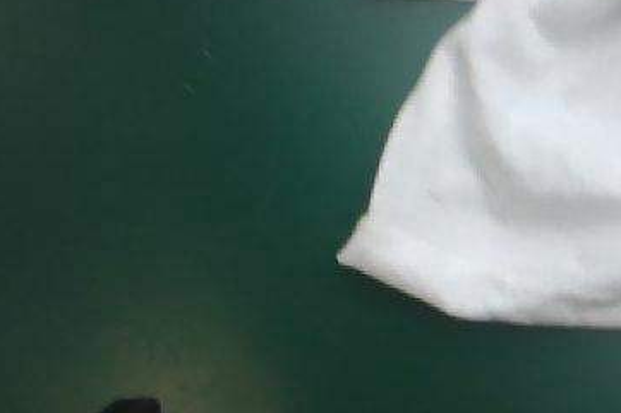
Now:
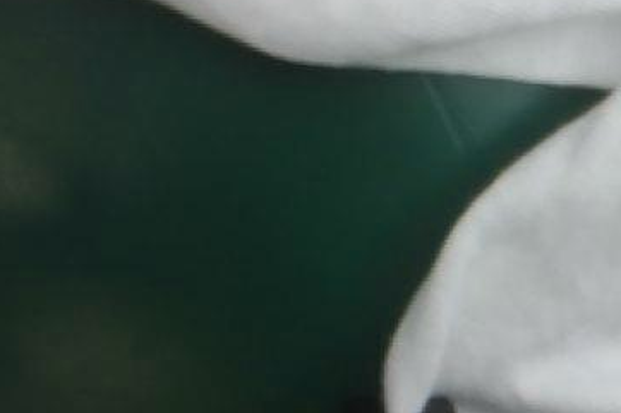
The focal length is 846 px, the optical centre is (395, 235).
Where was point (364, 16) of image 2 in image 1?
out of view
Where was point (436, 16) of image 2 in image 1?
out of view
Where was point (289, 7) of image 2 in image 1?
out of view
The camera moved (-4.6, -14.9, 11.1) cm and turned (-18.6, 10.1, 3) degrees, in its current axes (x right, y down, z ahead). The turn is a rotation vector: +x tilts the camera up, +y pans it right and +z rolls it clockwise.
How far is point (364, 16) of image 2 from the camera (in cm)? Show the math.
In image 1: out of view, so can't triangulate
Depth by eye ≈ 10.6 cm
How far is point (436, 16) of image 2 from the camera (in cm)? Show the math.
In image 1: out of view, so can't triangulate
Depth by eye ≈ 10.7 cm
